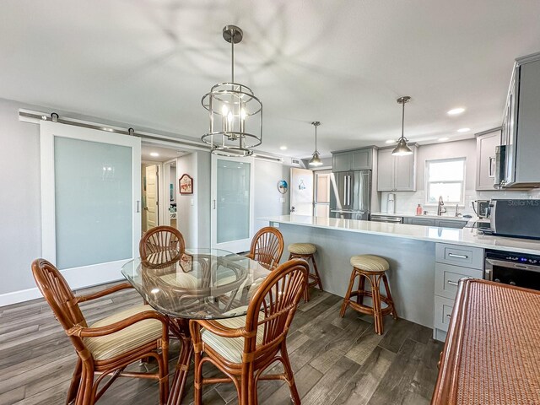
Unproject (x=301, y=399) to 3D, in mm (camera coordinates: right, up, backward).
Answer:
(199, -1240, -1463)

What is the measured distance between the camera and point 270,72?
2072 millimetres

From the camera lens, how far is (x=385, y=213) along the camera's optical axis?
4.75m

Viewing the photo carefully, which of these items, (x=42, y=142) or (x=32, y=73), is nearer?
(x=32, y=73)

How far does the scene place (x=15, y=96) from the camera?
8.52 feet

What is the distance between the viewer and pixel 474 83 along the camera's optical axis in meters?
2.20

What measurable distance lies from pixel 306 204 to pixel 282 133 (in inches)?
106

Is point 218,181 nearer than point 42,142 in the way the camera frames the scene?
No

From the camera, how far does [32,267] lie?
113 centimetres

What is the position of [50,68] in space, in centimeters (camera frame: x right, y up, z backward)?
(-192, 117, -203)

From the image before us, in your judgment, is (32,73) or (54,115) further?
(54,115)

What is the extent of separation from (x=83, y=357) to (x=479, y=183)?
5.21 meters

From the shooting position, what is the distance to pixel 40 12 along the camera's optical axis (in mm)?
1403

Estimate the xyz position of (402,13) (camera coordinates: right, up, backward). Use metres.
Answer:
(0.80, 1.13, -1.40)

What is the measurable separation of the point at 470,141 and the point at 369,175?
1.76 meters

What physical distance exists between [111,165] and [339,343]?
12.0 ft

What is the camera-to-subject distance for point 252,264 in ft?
7.06

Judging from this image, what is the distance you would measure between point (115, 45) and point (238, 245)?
12.9ft

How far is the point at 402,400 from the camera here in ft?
4.77

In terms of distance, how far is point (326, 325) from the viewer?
7.43 feet

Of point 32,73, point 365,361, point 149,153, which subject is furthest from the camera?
point 149,153

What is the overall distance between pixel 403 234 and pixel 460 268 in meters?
0.49

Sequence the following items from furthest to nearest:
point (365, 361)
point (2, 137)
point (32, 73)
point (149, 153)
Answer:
point (149, 153), point (2, 137), point (32, 73), point (365, 361)
